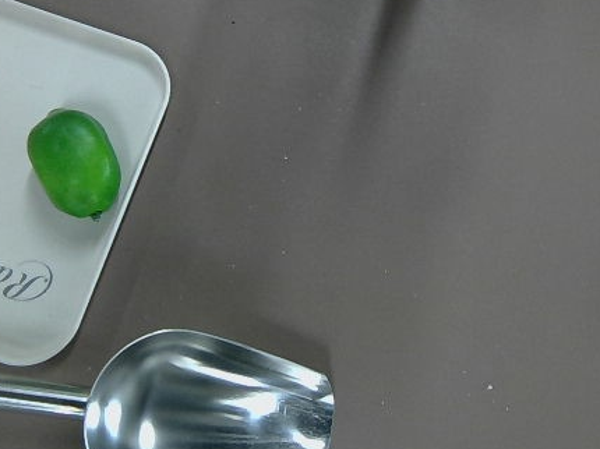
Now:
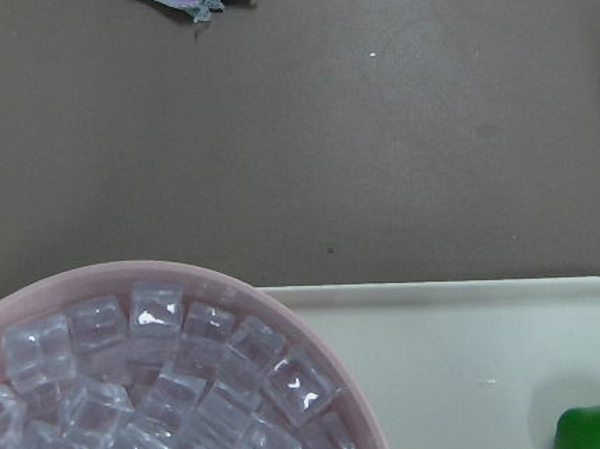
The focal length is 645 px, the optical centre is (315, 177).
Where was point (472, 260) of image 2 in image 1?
[71, 6]
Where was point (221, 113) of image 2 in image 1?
out of view
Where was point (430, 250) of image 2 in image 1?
out of view
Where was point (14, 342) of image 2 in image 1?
out of view
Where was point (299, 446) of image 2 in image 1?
out of view
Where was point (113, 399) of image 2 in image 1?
out of view
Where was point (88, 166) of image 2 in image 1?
out of view
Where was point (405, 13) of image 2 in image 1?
out of view
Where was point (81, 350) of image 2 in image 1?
out of view
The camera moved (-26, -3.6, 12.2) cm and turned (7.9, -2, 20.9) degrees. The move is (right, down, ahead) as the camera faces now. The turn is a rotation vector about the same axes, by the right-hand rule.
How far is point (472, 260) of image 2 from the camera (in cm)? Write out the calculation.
In image 1: (71, 6)
Lens distortion: small
Corrected for the turn = (71, 6) rotated by (-7.9, 2, -20.9) degrees = (72, 188)
Shift in x = 72 − 472 = -400 px
Pixels from centre = 72 − 315 = -243 px
Depth = (focal length × move right − pixels from centre × move ahead) ÷ shift = (645 × (-26) − (-243) × 12.2) ÷ (-400) = (-16770 − (-2964.6)) ÷ (-400) = -13805.4 ÷ (-400) = 34.5 cm
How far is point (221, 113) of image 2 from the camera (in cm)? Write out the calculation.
In image 1: out of view, so can't triangulate
Estimated depth ≈ 38.3 cm
